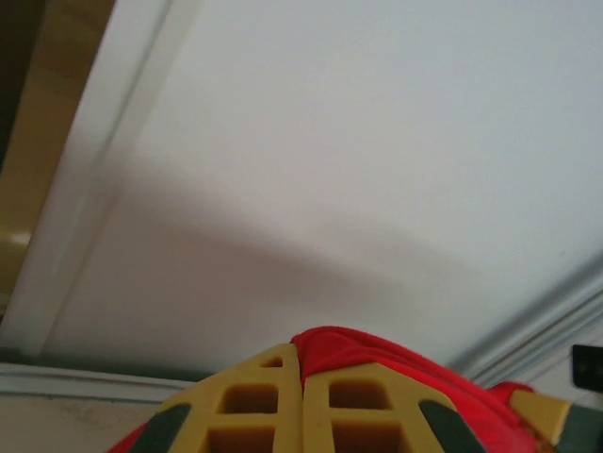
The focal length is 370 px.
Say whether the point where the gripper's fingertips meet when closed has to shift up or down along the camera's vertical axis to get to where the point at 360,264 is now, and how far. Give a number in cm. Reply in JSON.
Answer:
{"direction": "down", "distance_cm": 3.5}

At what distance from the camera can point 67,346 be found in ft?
1.99

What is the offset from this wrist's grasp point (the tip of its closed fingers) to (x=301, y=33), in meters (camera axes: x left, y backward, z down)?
(-0.003, -0.283, -0.231)

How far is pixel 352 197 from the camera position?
20.83 inches

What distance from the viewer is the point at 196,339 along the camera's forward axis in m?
0.66

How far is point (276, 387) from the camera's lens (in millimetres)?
71

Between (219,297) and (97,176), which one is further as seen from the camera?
(219,297)

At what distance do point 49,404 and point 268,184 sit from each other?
1.413 ft

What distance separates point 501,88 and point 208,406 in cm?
53.0

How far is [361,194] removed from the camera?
1.735ft

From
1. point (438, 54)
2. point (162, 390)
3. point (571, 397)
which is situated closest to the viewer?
point (438, 54)

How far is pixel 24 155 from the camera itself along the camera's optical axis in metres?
0.39

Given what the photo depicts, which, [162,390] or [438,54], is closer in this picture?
[438,54]

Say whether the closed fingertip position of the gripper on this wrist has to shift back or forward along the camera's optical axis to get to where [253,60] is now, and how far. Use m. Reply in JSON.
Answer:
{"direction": "forward", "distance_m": 0.291}

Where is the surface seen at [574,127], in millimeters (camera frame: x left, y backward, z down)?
(-409, -537, -142)

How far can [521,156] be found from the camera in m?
0.55

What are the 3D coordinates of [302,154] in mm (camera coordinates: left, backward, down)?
(-7, -466, -88)

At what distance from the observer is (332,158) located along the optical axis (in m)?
0.48

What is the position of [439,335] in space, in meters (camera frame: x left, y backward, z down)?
(-0.334, -0.861, 0.262)

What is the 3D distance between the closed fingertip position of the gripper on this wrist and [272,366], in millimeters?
16

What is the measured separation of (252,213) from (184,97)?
7.00 inches

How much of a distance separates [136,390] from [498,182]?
2.202 ft

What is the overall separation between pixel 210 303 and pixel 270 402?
55.9 cm

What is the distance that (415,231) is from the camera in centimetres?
60.5

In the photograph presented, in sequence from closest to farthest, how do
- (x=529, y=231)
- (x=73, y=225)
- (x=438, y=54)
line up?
(x=438, y=54) < (x=73, y=225) < (x=529, y=231)

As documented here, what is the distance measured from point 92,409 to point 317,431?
611 mm
